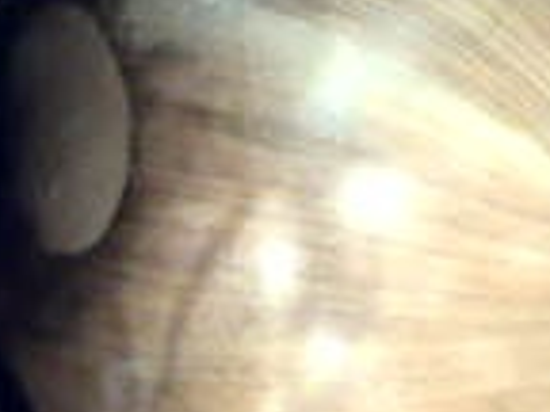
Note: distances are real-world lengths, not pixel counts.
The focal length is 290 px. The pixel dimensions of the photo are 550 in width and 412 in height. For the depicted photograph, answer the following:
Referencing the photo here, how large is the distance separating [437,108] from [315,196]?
0.04 meters

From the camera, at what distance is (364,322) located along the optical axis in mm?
62

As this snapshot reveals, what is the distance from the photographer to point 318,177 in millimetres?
61

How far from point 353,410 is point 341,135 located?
0.226 ft

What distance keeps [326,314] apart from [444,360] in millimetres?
39

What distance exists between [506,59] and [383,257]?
7.0cm

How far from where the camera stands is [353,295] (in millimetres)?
62

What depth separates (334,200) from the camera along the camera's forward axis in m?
0.06

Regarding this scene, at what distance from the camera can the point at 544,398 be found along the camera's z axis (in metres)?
0.06

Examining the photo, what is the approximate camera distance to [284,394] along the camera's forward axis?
62mm

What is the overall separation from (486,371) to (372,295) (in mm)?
52

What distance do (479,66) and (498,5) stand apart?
2.7 cm

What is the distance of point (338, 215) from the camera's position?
0.06 m

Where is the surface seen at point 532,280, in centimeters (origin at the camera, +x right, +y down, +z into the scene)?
(7.9, 2.2, 6.2)

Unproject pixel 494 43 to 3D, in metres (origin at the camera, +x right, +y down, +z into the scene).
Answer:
(0.057, -0.051, 0.061)

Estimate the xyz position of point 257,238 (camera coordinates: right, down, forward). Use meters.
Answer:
(-0.004, 0.007, 0.061)

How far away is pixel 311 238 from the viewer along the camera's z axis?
0.201 feet

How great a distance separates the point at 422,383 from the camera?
6.2cm
